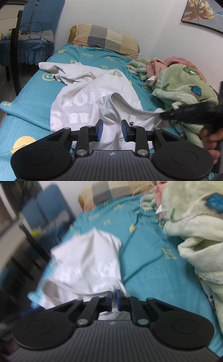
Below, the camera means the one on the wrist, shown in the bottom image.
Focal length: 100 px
Checking: how far is the white T-shirt @ (89, 258) from the point at (117, 251)? Roughly is fine. 0.09 m.
Where along the depth axis is the white T-shirt @ (89, 258), counting from the camera? Roughly is fine. 0.29 m.
Which of the two, the point at (153, 227) or the point at (159, 256), is further from the camera? The point at (153, 227).
I want to know how far the point at (173, 282) is from the camera. Roughly is fine. 0.23 m.
Please compute the straight-line distance between the point at (173, 282) and the point at (159, 256). Roughly is fine. 0.10 m.
Checking: how far is the point at (74, 272) from my camera right now? Roughly is fine. 0.28 m.
